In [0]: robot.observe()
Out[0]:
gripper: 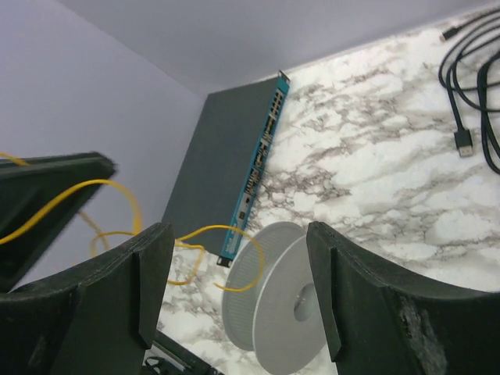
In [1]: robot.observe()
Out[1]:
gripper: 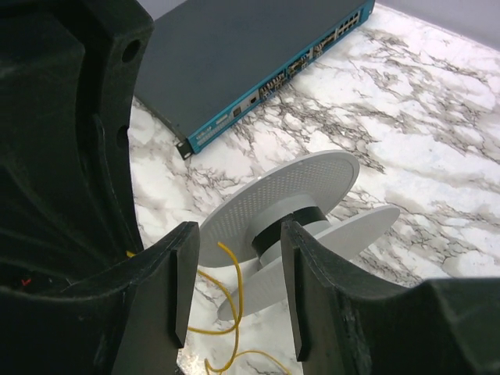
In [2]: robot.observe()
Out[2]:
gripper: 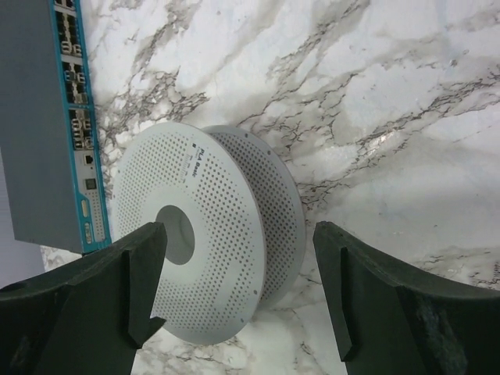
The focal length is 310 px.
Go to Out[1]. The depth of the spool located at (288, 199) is 12 in.
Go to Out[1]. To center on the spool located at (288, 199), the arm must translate right.
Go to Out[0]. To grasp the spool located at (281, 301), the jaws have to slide right.
